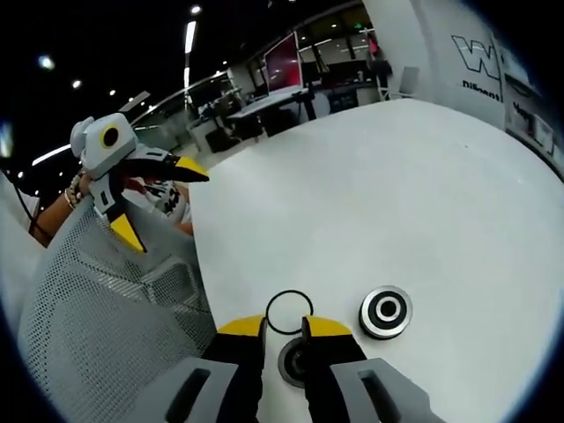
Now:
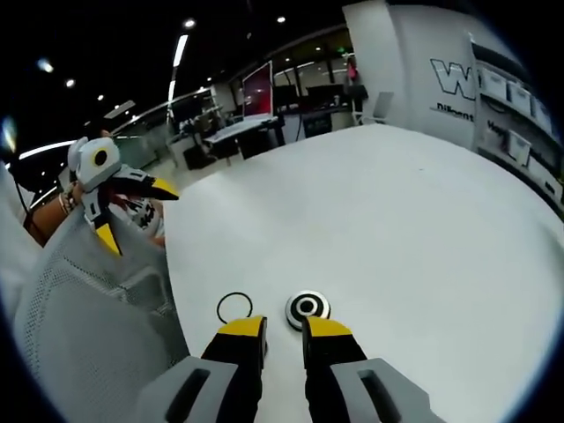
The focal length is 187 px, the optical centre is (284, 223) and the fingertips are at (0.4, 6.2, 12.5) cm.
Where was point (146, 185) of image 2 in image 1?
[168, 165]
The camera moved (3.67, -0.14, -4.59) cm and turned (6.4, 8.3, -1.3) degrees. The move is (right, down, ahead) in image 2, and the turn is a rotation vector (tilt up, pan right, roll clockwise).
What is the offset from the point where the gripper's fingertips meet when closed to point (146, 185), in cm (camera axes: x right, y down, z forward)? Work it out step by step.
In image 1: (168, 165)
Lens distortion: too large to triangulate
Depth by eye ≈ 21.6 cm
Right of the camera ≈ -20.3 cm
Down from the camera ≈ -5.7 cm
From the fingertips = (right, down, depth) - fingertips = (-20.3, -5.7, 21.6) - (0.4, 6.2, 12.5) = (-20.7, -11.9, 9.1) cm
Between the fingers? no
